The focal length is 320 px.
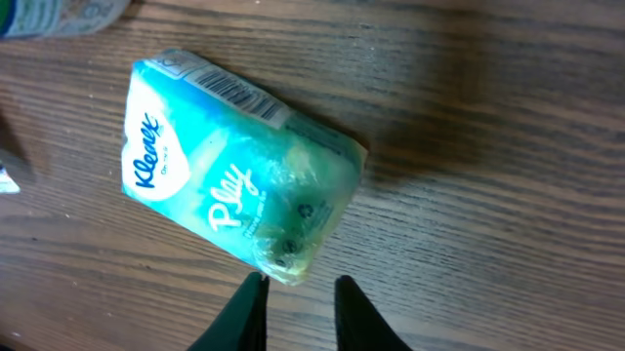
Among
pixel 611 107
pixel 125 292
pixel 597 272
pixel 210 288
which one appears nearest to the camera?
pixel 611 107

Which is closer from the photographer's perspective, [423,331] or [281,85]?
[281,85]

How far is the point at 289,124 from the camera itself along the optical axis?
0.309 ft

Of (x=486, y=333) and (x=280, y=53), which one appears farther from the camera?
(x=486, y=333)

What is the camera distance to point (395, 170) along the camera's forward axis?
0.107m

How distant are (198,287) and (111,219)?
59 millimetres

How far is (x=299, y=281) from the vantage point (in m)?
0.107

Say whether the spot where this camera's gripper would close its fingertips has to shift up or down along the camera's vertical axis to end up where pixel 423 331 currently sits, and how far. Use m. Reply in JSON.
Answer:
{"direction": "down", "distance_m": 0.033}

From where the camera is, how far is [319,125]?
10.2cm

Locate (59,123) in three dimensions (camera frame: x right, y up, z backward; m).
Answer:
(-0.118, 0.024, -0.147)

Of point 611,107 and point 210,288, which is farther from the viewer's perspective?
point 210,288

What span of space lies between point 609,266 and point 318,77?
0.109 m

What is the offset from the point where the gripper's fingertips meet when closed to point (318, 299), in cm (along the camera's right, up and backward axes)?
(0.4, -2.3, -5.1)

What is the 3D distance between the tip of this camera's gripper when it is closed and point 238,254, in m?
0.027

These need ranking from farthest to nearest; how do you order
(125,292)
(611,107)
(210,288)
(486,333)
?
(125,292) > (210,288) > (486,333) > (611,107)

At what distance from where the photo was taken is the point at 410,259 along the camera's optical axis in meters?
0.121

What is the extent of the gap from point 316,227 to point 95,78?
111mm

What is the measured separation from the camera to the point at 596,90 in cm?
8.0

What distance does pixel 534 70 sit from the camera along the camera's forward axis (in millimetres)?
82

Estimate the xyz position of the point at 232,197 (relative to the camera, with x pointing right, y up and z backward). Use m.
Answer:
(-0.023, -0.007, -0.096)

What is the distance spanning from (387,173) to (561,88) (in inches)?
2.06

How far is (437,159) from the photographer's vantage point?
3.97 inches

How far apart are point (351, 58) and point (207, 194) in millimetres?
61

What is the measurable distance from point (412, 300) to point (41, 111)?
0.188m

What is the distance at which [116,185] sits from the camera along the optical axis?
154 millimetres

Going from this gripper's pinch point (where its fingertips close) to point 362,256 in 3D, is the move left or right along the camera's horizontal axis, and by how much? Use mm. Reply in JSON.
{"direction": "right", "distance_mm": 21}

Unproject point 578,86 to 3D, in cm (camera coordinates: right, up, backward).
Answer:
(6.9, 2.3, -8.1)
